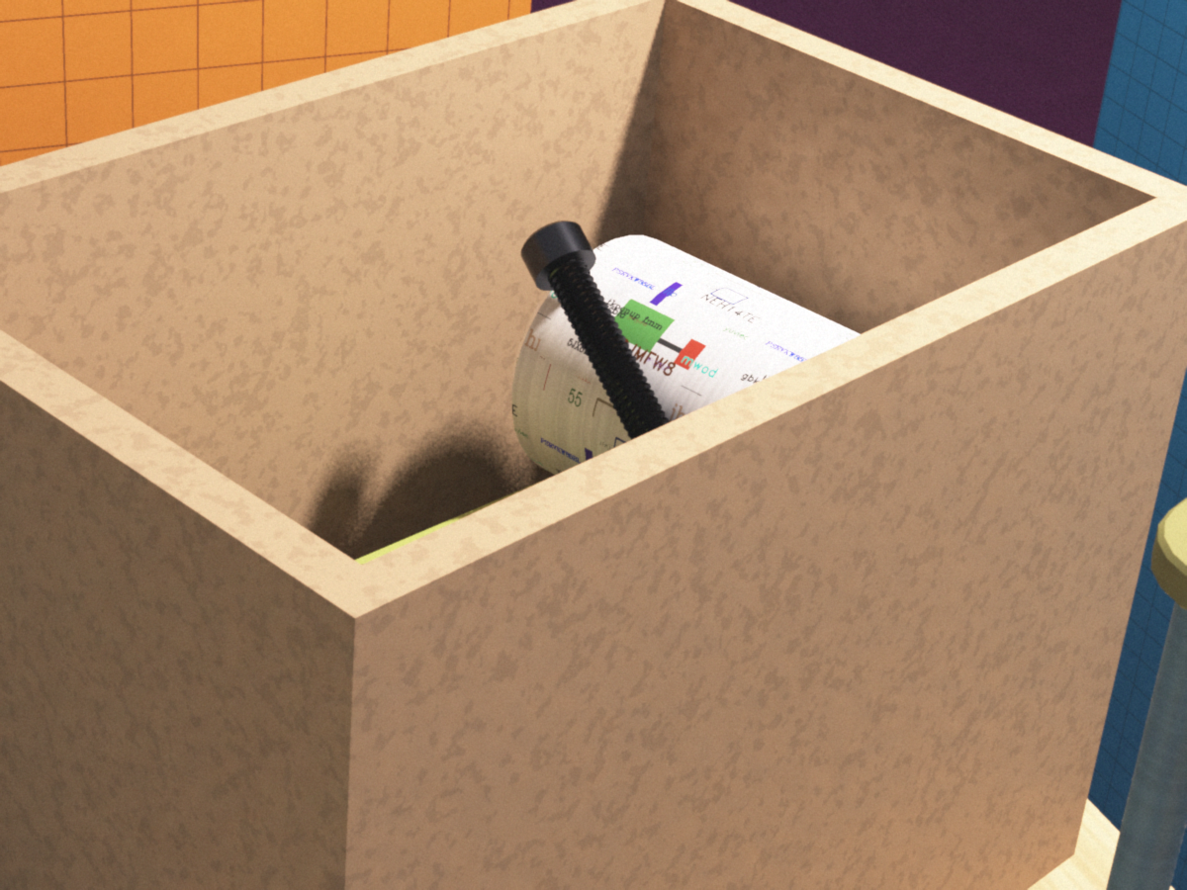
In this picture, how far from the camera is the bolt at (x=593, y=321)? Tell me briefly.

Estimated at 67.5 centimetres.

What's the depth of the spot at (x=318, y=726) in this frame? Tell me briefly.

Close to 47.5 centimetres.

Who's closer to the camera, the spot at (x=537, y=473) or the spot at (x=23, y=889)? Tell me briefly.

The nearer one is the spot at (x=23, y=889).

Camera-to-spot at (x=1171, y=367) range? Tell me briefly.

It's about 66.6 centimetres away.

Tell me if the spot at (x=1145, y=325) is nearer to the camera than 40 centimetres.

no

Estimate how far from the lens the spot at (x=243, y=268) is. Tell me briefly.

Its depth is about 66.4 centimetres.

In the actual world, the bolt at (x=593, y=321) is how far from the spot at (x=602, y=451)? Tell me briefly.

About 3.8 centimetres, straight-line.

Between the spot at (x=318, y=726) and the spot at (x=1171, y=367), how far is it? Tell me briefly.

~29.2 centimetres

